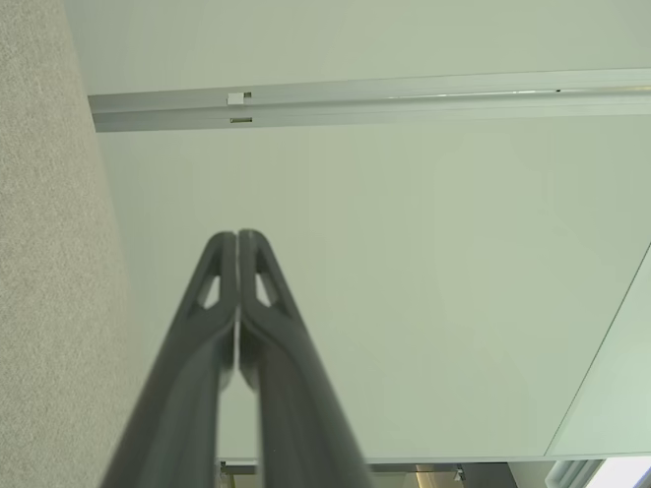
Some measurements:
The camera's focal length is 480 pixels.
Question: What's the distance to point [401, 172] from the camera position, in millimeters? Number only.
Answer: 814

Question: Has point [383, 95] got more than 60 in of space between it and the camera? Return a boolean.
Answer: False

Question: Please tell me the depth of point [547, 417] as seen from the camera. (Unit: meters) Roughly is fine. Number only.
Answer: 1.20

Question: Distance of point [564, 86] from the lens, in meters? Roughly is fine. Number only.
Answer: 0.73

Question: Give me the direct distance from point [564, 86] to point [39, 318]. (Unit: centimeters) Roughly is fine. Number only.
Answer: 74

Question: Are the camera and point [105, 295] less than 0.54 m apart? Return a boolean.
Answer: True

